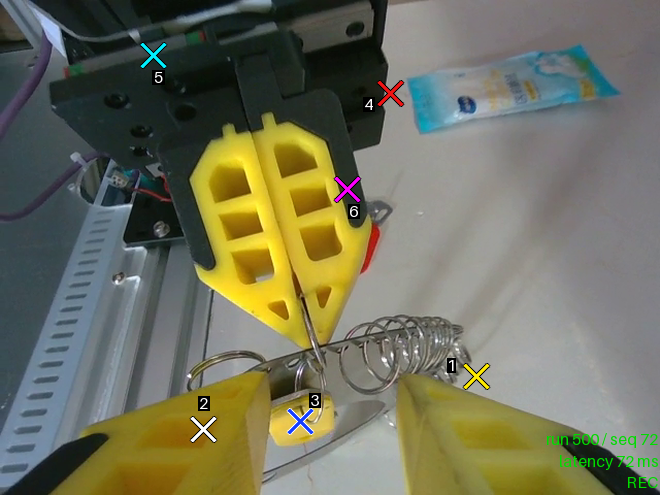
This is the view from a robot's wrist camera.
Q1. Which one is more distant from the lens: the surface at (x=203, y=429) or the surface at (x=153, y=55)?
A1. The surface at (x=153, y=55)

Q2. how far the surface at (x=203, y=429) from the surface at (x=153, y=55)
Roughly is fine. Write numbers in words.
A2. Ninety-seven millimetres

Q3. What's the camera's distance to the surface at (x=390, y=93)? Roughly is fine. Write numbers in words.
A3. Four hundred twenty-three millimetres

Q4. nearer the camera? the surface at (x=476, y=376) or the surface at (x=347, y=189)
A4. The surface at (x=347, y=189)

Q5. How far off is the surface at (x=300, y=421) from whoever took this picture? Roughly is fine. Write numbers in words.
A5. One hundred eleven millimetres

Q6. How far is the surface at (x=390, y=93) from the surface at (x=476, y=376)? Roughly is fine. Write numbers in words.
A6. Two hundred ninety-nine millimetres

